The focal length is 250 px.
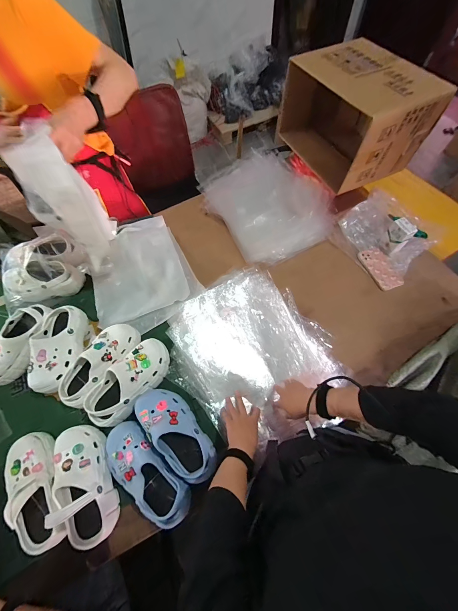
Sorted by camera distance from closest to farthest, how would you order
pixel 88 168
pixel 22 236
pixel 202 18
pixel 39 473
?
pixel 39 473
pixel 88 168
pixel 22 236
pixel 202 18

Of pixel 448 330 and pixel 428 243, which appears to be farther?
pixel 428 243

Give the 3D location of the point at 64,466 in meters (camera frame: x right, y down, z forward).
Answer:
(-0.362, 0.354, 0.541)

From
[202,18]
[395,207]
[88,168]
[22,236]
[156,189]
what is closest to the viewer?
[88,168]

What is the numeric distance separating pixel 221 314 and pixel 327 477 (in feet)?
1.466

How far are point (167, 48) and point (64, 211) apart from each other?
6.093 ft

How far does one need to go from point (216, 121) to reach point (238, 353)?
78.45 inches

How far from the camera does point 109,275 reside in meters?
0.844

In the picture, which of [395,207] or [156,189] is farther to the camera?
[156,189]

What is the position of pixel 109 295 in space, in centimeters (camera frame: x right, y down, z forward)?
(-39.5, -3.4, 81.5)

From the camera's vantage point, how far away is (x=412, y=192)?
100.6 centimetres

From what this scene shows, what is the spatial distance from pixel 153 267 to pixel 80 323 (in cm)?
28.4

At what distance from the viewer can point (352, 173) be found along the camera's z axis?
736 mm

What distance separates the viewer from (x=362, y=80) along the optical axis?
0.655m

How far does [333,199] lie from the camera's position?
2.788 ft

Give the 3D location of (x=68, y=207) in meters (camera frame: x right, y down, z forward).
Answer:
(-0.376, -0.229, 0.577)

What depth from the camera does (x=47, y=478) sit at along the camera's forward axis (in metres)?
0.553

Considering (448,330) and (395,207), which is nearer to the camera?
(448,330)

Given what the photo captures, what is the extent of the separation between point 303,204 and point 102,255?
68.2 cm

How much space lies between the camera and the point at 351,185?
769 millimetres

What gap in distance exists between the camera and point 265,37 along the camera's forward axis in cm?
174.6

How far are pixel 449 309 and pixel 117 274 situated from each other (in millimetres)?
1057

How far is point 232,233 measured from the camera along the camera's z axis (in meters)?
0.901
